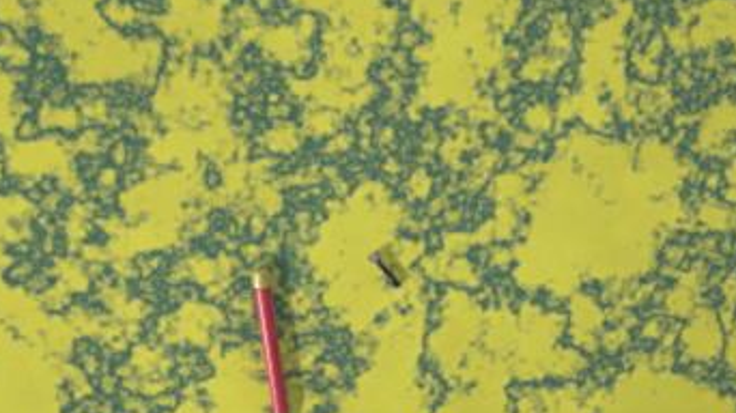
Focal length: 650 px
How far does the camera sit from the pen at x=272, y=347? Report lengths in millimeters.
Approximately 350 mm.
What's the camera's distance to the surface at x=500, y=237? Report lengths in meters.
Roughly 0.359 m.
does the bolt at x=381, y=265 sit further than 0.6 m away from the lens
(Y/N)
N.
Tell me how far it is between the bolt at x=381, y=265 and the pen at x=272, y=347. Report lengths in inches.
The distance is about 2.8 in.
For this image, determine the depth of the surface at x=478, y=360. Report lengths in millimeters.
About 371 mm from the camera.
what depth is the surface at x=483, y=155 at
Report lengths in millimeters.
It's roughly 350 mm from the lens.
